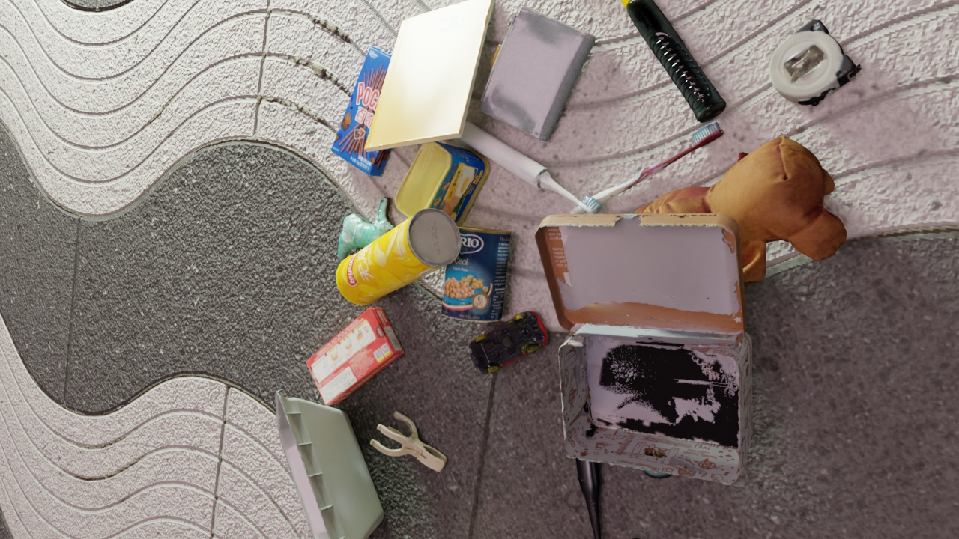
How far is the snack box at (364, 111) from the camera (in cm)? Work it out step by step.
Opposite edges: (390, 55), (350, 163)
True size ≈ 15.8 cm
Size in pixels = sqrt((390 - 350)^2 + (163 - 55)^2) = 115 px
Focal length ≈ 690 px
Distance = focal length * true size / size in pixels = 690 * 15.8 / 115 = 94.8 cm
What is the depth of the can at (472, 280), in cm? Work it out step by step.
Opposite edges: (481, 228), (470, 320)
True size ≈ 11.3 cm
Size in pixels = sqrt((481 - 470)^2 + (320 - 228)^2) = 93 px
Distance = focal length * true size / size in pixels = 690 * 11.3 / 93 = 83.8 cm
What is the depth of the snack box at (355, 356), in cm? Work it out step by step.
Opposite edges: (315, 385), (391, 326)
True size ≈ 13.6 cm
Size in pixels = sqrt((391 - 315)^2 + (385 - 326)^2) = 96 px
Distance = focal length * true size / size in pixels = 690 * 13.6 / 96 = 97.8 cm
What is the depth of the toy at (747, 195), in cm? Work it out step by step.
Opposite edges: (639, 214), (785, 136)
True size ≈ 15.9 cm
Size in pixels = sqrt((785 - 639)^2 + (214 - 136)^2) = 166 px
Distance = focal length * true size / size in pixels = 690 * 15.9 / 166 = 66.1 cm
